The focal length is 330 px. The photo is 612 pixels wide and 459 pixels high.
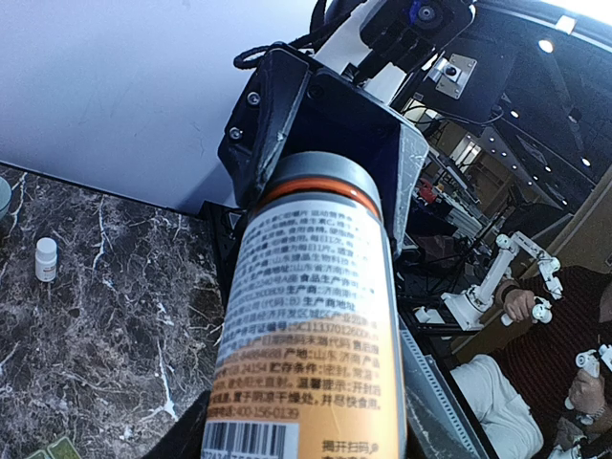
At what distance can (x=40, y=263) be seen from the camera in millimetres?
342

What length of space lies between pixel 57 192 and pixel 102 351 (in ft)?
1.088

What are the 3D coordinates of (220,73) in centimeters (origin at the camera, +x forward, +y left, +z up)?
(57.6, 15.1, 30.6)

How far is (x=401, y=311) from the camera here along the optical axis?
84.4cm

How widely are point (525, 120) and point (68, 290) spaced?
552.5 centimetres

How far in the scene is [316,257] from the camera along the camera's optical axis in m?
0.082

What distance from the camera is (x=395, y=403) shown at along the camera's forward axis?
2.63 inches

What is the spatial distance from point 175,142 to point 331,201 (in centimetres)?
62.8

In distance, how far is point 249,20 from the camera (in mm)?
523

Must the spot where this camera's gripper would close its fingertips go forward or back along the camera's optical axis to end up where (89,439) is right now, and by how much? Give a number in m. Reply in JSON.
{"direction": "forward", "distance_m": 0.163}

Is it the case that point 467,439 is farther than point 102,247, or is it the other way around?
point 467,439

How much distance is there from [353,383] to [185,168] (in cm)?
69.2

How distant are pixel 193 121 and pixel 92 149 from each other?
0.224 meters

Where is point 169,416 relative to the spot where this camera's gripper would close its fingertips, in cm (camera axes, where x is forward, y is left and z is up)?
(24.3, 15.9, -17.2)

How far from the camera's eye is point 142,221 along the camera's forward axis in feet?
1.908

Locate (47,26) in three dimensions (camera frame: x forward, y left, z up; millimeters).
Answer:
(385, 448, 366)

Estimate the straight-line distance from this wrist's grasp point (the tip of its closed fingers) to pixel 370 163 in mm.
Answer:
130

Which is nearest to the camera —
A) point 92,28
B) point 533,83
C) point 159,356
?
point 159,356

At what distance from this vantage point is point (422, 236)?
139.99 inches

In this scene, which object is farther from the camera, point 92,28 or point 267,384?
point 92,28

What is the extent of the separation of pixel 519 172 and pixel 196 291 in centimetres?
555.2

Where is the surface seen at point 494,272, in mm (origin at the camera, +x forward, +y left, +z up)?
(946, -649, -135)

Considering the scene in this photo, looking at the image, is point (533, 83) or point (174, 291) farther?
point (533, 83)

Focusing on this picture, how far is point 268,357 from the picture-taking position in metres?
0.067

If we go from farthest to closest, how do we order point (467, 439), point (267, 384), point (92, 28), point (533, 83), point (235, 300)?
point (533, 83) → point (467, 439) → point (92, 28) → point (235, 300) → point (267, 384)

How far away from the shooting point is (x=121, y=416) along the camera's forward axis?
11.83 inches

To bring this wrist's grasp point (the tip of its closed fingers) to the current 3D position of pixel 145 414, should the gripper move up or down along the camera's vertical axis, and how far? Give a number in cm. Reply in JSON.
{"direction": "down", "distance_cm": 16.4}
